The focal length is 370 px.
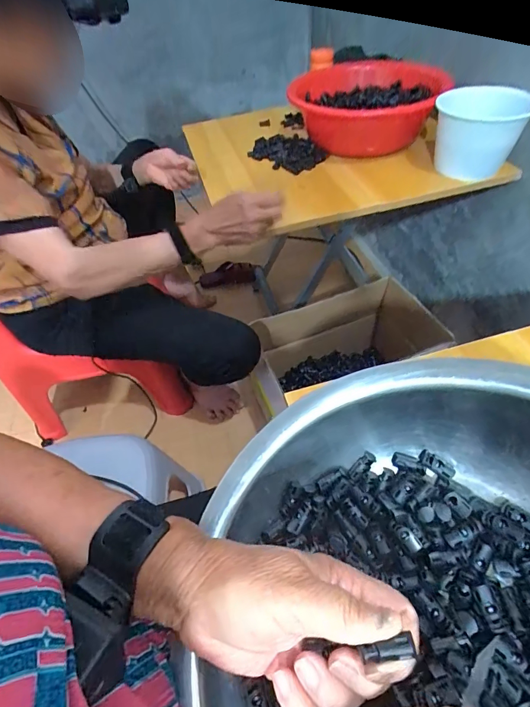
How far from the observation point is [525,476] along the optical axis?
0.906ft

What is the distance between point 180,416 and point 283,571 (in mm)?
859

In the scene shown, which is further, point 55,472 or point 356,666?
point 55,472

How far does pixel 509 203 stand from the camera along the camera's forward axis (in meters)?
0.773

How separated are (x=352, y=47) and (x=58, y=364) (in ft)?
3.692

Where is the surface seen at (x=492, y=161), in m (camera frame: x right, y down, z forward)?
(0.439, -0.369, 0.715)

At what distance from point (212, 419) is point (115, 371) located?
0.291 m

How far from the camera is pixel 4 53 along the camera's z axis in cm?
54.6

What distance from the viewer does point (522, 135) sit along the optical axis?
0.677 metres

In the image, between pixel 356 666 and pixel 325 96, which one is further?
pixel 325 96

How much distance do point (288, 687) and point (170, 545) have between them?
0.095 metres

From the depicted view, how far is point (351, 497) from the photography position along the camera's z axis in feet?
1.040

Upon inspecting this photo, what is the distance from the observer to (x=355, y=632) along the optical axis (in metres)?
0.184

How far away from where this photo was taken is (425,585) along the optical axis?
27.4cm

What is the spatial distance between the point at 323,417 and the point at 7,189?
1.729 feet

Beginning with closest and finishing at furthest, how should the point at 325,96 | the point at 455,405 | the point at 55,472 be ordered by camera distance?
1. the point at 55,472
2. the point at 455,405
3. the point at 325,96

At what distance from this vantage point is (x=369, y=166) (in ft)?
2.761

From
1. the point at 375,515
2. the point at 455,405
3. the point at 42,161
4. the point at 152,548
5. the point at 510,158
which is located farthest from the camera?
the point at 510,158

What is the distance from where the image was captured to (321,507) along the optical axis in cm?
31.1

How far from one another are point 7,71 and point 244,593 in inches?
31.99

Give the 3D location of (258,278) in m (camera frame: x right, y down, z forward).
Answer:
(-0.025, -0.272, 1.347)

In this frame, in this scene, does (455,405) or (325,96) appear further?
(325,96)

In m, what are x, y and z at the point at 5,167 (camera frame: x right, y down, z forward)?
(-0.355, -0.254, 0.507)
